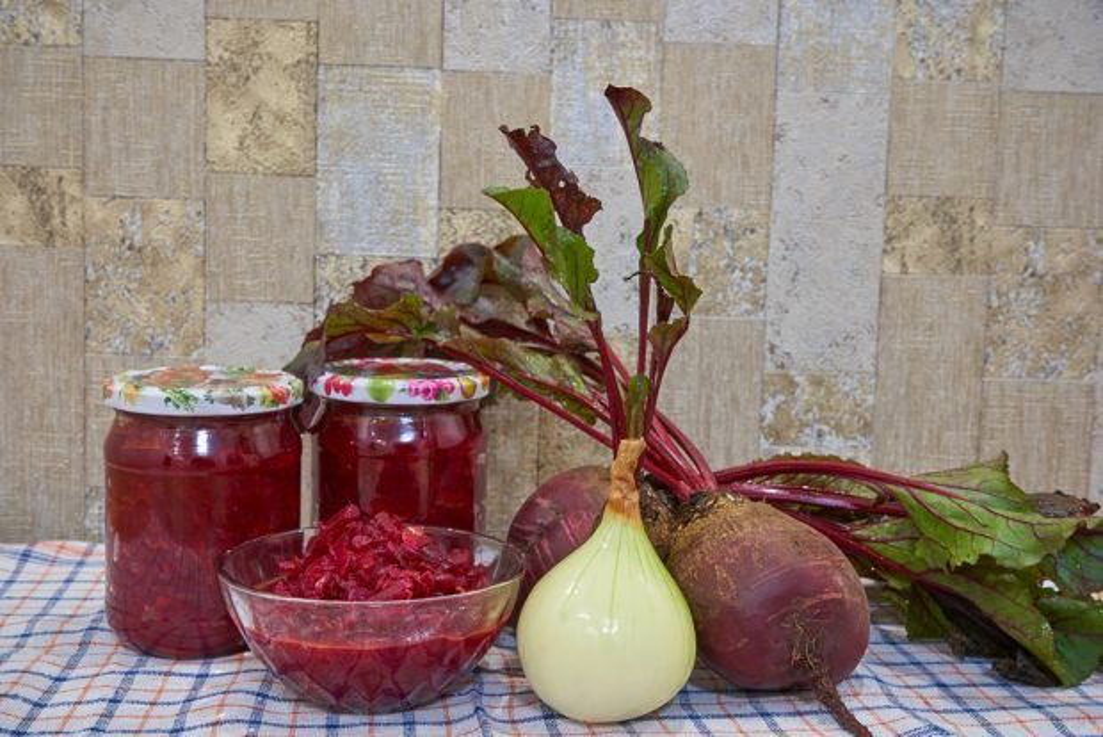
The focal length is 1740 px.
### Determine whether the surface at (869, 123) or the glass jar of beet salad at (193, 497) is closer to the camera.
the glass jar of beet salad at (193, 497)

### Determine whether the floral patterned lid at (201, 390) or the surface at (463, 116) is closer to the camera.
the floral patterned lid at (201, 390)

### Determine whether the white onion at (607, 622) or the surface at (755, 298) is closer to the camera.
the white onion at (607, 622)

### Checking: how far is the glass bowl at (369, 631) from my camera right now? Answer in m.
0.689 m

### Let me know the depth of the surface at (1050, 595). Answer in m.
0.762 m

